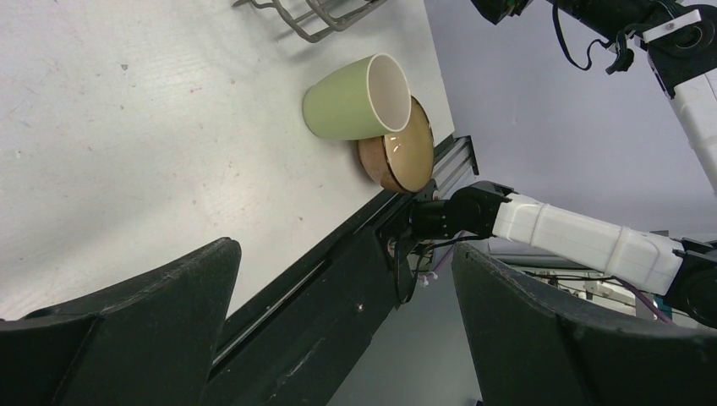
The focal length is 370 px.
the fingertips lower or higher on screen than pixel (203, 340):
higher
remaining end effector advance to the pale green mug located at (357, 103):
22.4 centimetres
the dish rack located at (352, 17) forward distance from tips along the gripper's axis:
30.5 centimetres
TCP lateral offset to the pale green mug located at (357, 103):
0.3 centimetres right
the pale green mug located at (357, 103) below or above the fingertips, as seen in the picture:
above
